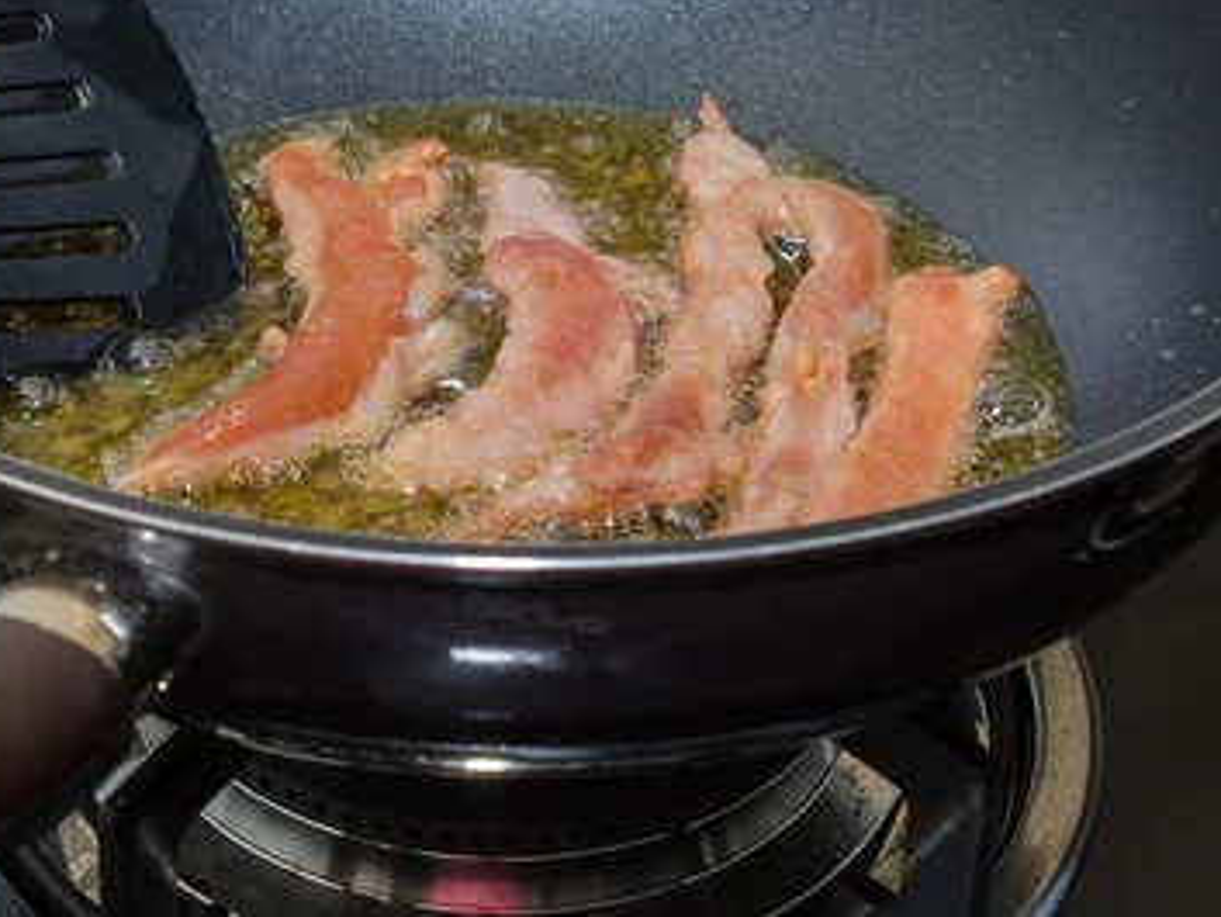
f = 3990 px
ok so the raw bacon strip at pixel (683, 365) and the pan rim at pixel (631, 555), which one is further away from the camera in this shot the raw bacon strip
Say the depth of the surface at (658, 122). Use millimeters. approx. 782 mm
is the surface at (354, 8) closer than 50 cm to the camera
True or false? false
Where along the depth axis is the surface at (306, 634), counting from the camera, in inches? approx. 21.4 in
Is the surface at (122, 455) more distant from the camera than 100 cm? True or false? false
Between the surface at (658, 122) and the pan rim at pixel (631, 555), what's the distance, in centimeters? approx. 26.1 cm
